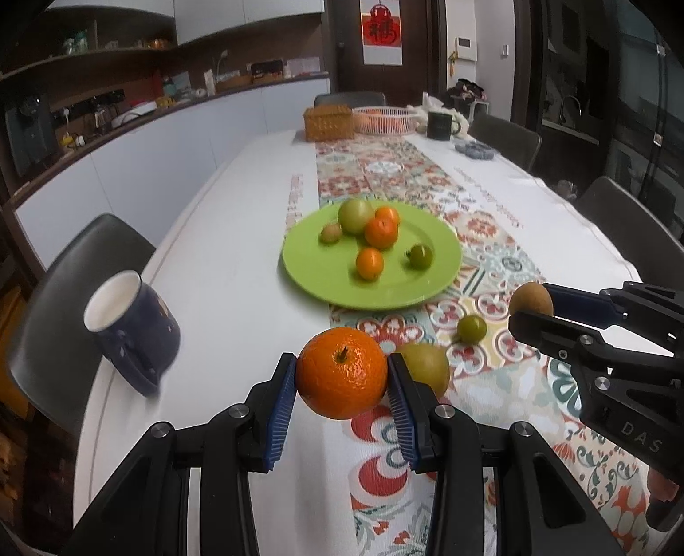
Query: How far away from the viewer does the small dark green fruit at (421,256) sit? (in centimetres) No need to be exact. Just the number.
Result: 30
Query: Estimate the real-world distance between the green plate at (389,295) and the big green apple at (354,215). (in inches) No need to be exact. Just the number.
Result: 5
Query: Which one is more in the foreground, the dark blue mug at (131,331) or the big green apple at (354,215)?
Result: dark blue mug
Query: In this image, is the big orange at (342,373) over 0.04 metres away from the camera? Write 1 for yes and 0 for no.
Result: 1
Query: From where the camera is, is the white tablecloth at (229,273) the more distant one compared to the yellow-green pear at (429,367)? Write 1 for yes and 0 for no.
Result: 1
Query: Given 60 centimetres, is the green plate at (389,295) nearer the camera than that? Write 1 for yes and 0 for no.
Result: 1
